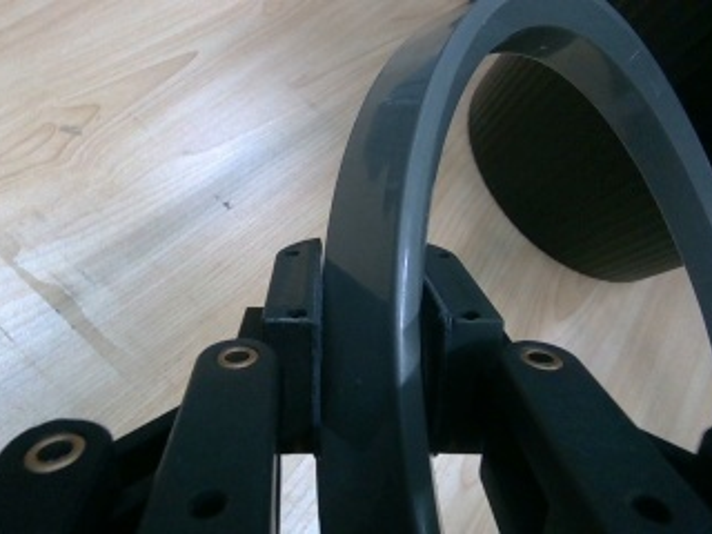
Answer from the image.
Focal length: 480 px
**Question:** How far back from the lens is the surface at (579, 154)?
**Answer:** 0.279 metres.

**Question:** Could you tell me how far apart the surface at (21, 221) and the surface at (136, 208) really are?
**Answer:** 0.053 metres.

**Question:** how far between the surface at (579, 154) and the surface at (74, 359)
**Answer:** 0.279 metres.

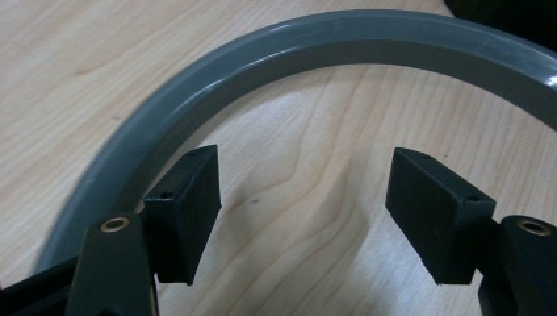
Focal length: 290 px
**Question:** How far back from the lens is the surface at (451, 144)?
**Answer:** 0.130 metres.

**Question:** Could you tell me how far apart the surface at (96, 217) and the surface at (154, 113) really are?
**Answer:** 0.040 metres.

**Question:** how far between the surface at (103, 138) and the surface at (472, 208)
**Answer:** 0.136 metres.

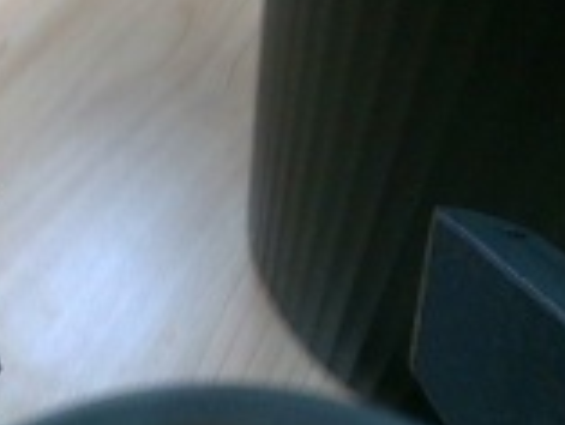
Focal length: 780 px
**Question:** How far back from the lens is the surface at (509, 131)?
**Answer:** 0.169 metres.

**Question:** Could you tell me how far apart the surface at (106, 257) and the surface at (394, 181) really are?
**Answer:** 0.132 metres.

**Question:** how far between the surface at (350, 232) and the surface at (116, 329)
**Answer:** 0.097 metres.

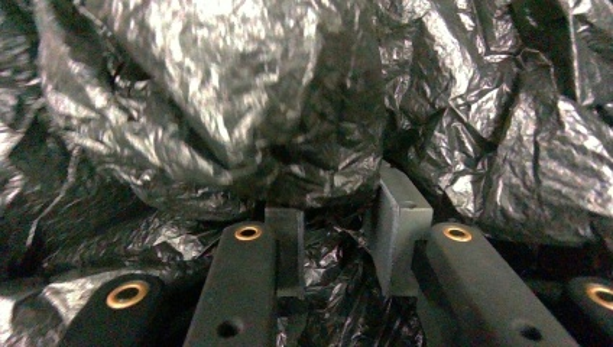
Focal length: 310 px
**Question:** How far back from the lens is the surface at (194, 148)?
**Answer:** 0.083 metres.

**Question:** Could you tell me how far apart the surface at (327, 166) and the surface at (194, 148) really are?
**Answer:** 0.036 metres.

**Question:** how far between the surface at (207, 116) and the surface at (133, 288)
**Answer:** 0.041 metres.

